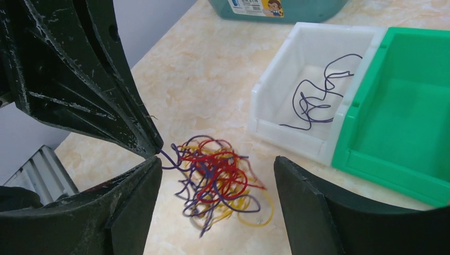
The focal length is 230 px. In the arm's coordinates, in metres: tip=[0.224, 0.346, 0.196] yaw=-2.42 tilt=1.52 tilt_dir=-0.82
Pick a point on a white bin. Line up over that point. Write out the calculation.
White bin: at (273, 63)
Where the gripper would land: (274, 227)
Gap right in the picture: about 0.041 m
Gap up in the picture: about 0.194 m
Picture right, in the arm's axes = (cos(yaw), sin(yaw)) = (cos(-2.42), sin(-2.42)) = (-0.751, -0.661)
Picture up, in the arm's axes = (-sin(yaw), cos(yaw)) = (0.661, -0.751)
Move = gap right * picture right + gap up * picture up = 0.041 * (-0.751, -0.661) + 0.194 * (0.661, -0.751) = (0.097, -0.173) m
Target = tip + move = (0.224, 0.346) + (0.097, -0.173) = (0.321, 0.173) m
Length of the move = sqrt(0.097^2 + (-0.173)^2) = 0.198 m
Lined up before moving (within 0.02 m)? 0.198 >= 0.02, so no
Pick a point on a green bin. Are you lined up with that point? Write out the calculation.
Green bin: at (403, 133)
Where the gripper would land: (274, 227)
Gap right in the picture: about 0.177 m
Gap up in the picture: about 0.092 m
Picture right, in the arm's axes = (cos(yaw), sin(yaw)) = (cos(-2.42), sin(-2.42)) = (-0.751, -0.661)
Picture up, in the arm's axes = (-sin(yaw), cos(yaw)) = (0.661, -0.751)
Move = gap right * picture right + gap up * picture up = 0.177 * (-0.751, -0.661) + 0.092 * (0.661, -0.751) = (-0.072, -0.186) m
Target = tip + move = (0.224, 0.346) + (-0.072, -0.186) = (0.152, 0.160) m
Length of the move = sqrt((-0.072)^2 + (-0.186)^2) = 0.199 m
Lined up (within 0.02 m)? 0.199 >= 0.02, so no
